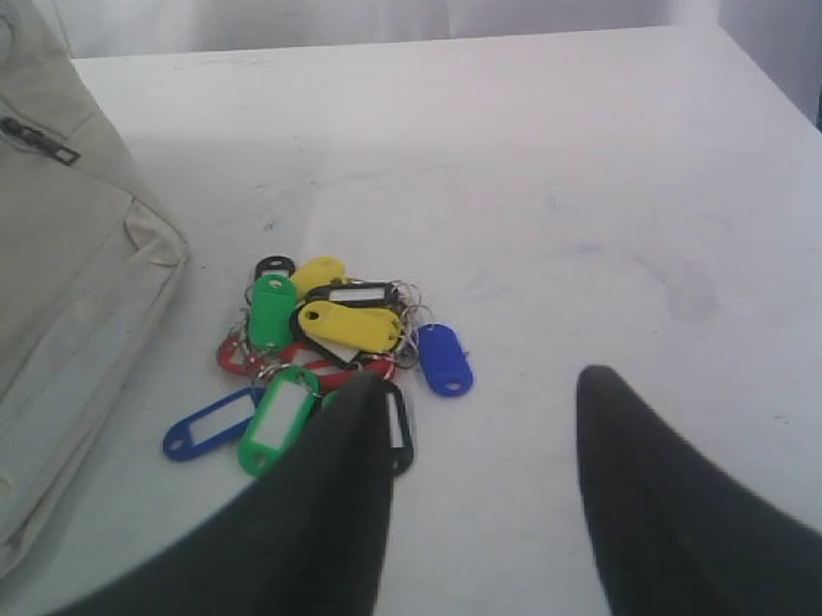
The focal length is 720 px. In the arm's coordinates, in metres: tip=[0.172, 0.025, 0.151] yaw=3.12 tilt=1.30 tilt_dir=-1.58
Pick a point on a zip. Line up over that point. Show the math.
Zip: pixel (27, 135)
Spot straight below the gripper: below the picture
Gap right in the picture ≈ -0.244 m
Gap up in the picture ≈ 0.279 m
Picture right, in the arm's axes = (cos(yaw), sin(yaw)) = (cos(3.12), sin(3.12)) = (-1.000, 0.022)
Picture up, in the arm's axes = (-sin(yaw), cos(yaw)) = (-0.022, -1.000)
Move = gap right × picture right + gap up × picture up = -0.244 × (-1.000, 0.022) + 0.279 × (-0.022, -1.000) = (0.238, -0.284) m
Target = tip + move = (0.172, 0.025) + (0.238, -0.284) = (0.410, -0.259) m
Length of the move = √(0.238² + (-0.284)²) = 0.371 m
Lined up to begin with (within 0.02 m)? 0.371 ≥ 0.02, so no
